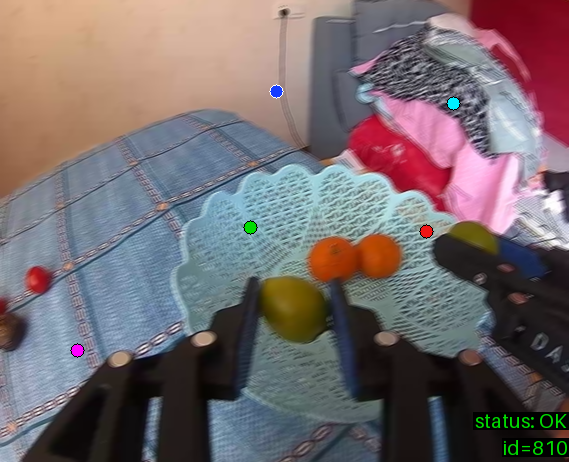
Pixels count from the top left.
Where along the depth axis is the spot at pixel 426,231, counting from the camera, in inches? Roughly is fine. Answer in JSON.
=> {"estimate_in": 9}
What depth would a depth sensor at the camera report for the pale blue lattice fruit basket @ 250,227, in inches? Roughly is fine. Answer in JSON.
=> {"estimate_in": 9}
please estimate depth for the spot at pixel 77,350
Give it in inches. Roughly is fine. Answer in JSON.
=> {"estimate_in": 7}
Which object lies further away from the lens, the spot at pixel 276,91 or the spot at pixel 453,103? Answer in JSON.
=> {"estimate": "spot at pixel 276,91"}
